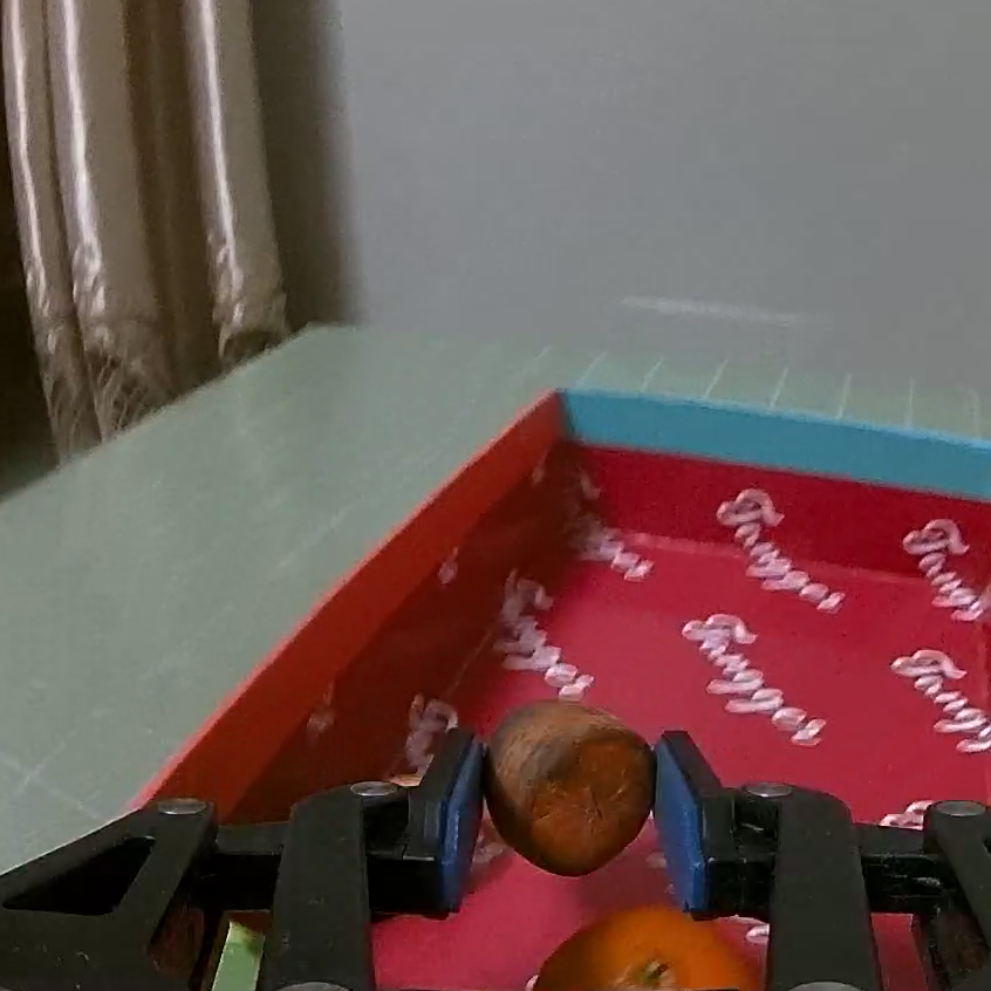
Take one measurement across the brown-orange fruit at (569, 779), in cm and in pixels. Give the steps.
Actual size ≈ 2.9 cm
Opposite edges: (569, 702), (569, 876)
Apparent size = 876 - 702 = 174 px
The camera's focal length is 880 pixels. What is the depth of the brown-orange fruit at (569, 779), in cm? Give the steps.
Distance from the camera = focal length · actual size / apparent size = 880 · 2.9 / 174 = 14.7 cm
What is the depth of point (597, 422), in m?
0.315
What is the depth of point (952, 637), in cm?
26.9
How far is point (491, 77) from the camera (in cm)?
55.1
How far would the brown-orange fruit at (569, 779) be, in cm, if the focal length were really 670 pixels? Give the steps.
Distance from the camera = focal length · actual size / apparent size = 670 · 2.9 / 174 = 11.2 cm
